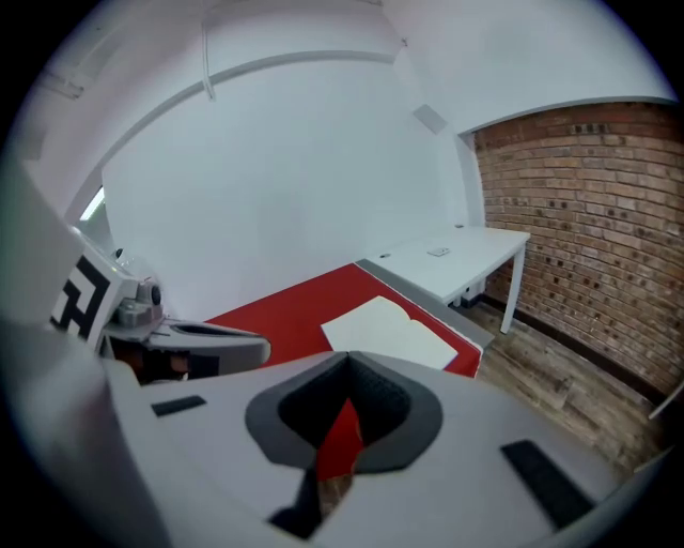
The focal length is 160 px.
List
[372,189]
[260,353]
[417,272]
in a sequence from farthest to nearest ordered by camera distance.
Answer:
[372,189]
[417,272]
[260,353]

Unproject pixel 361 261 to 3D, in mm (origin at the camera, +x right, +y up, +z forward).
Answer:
(101, 59, 959)

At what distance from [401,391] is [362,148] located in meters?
1.091

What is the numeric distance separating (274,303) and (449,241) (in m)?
1.032

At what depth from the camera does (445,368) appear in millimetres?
263

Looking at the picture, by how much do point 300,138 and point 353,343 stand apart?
39.29 inches

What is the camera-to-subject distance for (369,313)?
19.42 inches

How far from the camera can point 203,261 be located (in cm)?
74.1

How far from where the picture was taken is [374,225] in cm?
96.2

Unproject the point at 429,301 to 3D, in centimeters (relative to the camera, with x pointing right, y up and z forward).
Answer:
(26.1, -9.2, 46.3)

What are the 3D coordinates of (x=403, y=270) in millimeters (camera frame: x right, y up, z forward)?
(261, 6, 696)

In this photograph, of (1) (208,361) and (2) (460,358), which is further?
(2) (460,358)

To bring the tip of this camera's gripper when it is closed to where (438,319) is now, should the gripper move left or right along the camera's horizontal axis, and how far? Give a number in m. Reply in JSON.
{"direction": "right", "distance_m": 0.256}

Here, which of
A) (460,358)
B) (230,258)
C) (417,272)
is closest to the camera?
(460,358)

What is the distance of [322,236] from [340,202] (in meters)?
0.216

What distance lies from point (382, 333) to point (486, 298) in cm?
147.7

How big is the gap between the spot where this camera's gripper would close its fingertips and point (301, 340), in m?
0.419

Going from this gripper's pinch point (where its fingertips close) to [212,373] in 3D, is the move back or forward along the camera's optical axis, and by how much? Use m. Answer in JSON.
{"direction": "back", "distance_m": 0.022}

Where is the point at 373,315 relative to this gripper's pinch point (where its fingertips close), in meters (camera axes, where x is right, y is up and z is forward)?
(0.094, -0.079, 0.369)

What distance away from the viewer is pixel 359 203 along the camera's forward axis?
2.963ft

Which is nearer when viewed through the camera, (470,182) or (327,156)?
(327,156)

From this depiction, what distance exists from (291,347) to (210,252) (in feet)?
2.403

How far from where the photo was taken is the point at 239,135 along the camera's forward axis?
0.621 meters

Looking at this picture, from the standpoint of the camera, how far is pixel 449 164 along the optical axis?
0.925 metres

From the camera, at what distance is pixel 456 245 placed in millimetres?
757

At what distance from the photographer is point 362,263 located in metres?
0.922
